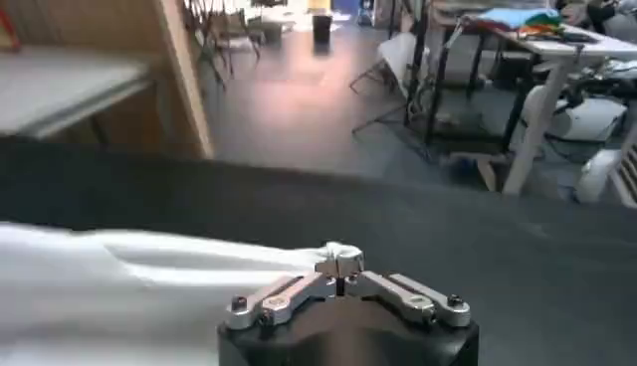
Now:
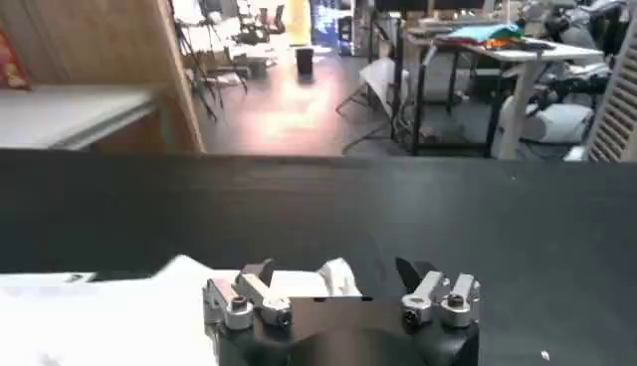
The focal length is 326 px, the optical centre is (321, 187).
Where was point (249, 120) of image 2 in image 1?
[258, 91]
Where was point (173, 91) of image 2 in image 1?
[171, 64]
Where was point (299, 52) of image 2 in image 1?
[316, 18]
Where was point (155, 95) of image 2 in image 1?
[150, 69]
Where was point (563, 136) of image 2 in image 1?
[590, 134]
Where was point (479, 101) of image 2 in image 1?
[502, 88]
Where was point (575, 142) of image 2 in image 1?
[603, 141]
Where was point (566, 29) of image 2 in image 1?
[612, 16]
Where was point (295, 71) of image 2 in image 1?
[311, 39]
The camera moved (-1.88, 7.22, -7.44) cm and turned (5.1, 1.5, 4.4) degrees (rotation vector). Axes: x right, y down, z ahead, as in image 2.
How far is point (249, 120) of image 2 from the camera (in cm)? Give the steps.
Same point in image 1: (258, 91)
Lens distortion: small
Corrected for the turn = (258, 91) rotated by (-5.1, -1.5, -4.4) degrees = (245, 127)
Disparity in y = 127 − 120 = 7 px, too small to triangulate
Estimated depth ≈ 331.6 cm
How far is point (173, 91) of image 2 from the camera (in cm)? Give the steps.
Same point in image 1: (171, 64)
Lens distortion: small
Corrected for the turn = (171, 64) rotated by (-5.1, -1.5, -4.4) degrees = (157, 107)
Disparity in x = 157 − 173 = -16 px
Pixels from centre = 157 − 321 = -164 px
Depth = (focal length × move right − pixels from centre × move ahead) / disparity = (326 × (-1.88) − (-164) × (-7.44)) / (-16) = (-612.88 − 1220.16) / (-16) = -1833.04 / (-16) = 114.6 cm
